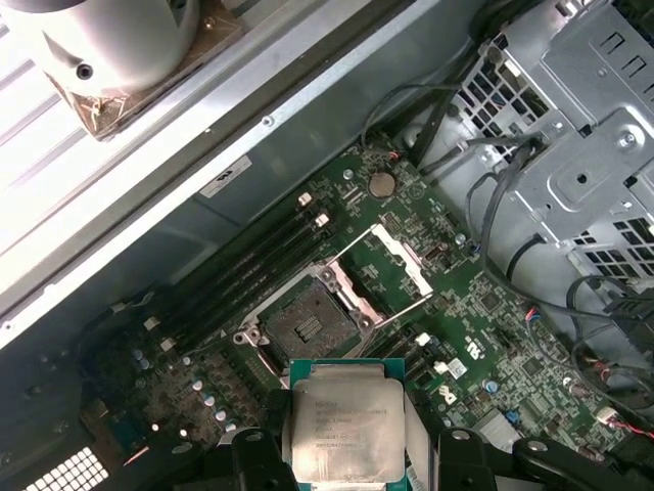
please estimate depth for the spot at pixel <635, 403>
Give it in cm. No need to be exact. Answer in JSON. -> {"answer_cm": 30}
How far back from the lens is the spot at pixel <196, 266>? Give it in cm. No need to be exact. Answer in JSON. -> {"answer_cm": 32}
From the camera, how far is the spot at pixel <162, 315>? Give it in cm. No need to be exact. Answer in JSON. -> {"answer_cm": 31}
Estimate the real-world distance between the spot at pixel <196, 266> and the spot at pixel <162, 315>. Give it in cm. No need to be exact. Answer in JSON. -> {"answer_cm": 4}
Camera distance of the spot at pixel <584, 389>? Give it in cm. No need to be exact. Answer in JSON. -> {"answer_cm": 30}
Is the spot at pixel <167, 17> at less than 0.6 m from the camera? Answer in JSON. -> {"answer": true}
